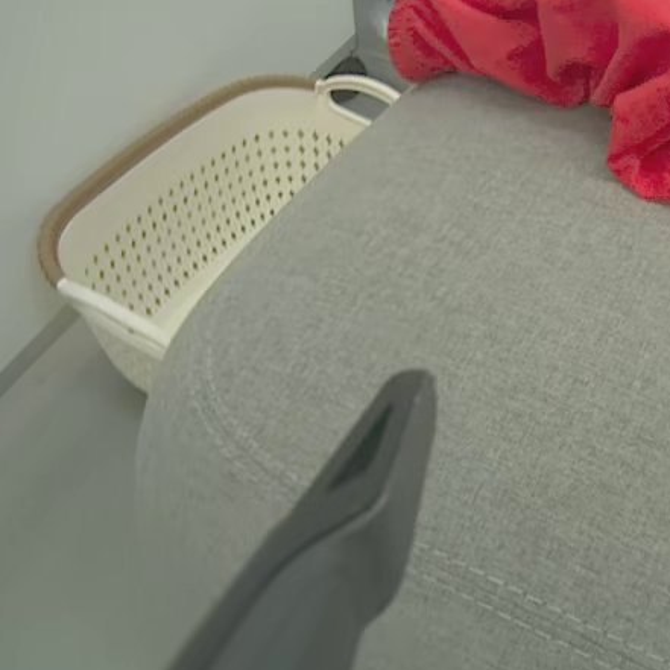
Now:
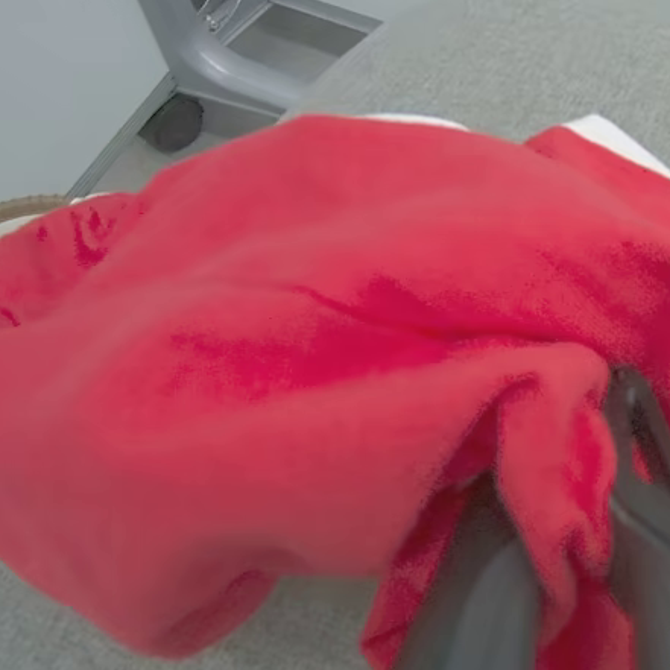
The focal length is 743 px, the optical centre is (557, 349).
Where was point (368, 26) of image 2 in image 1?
hidden
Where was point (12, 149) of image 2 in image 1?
[267, 47]
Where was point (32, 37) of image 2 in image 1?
out of view
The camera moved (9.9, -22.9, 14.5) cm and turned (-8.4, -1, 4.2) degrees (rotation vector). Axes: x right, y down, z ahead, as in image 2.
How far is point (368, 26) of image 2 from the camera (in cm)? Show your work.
Match in image 1: hidden, so can't triangulate
Depth by eye ≈ 74.6 cm
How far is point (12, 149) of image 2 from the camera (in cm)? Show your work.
Match in image 1: (267, 47)
Lens distortion: too large to triangulate
Depth by eye ≈ 52.4 cm
